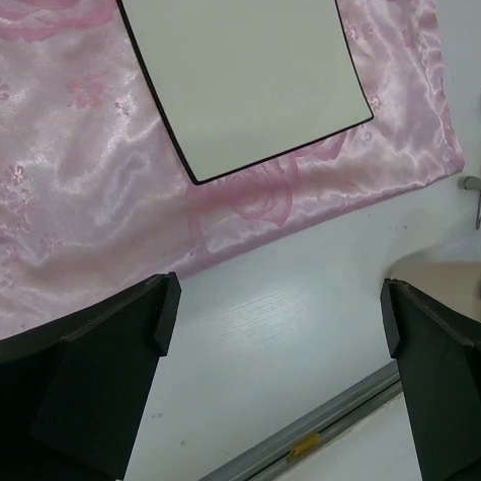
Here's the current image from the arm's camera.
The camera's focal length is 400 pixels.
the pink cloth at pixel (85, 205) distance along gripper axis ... 5.2in
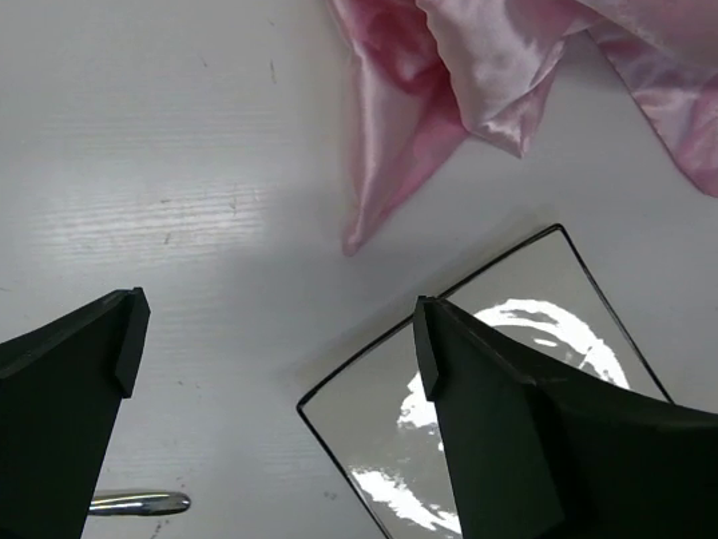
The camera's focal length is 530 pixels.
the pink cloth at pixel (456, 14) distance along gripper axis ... 6.1in
